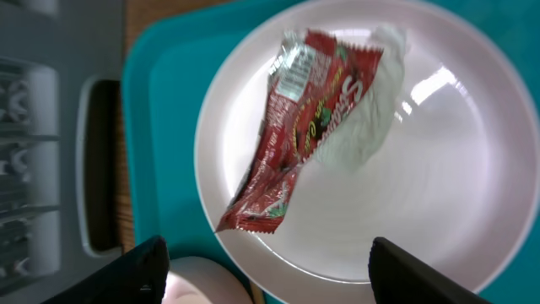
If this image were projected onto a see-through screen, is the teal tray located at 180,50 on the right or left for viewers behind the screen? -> right
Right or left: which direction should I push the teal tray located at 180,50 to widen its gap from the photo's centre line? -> left
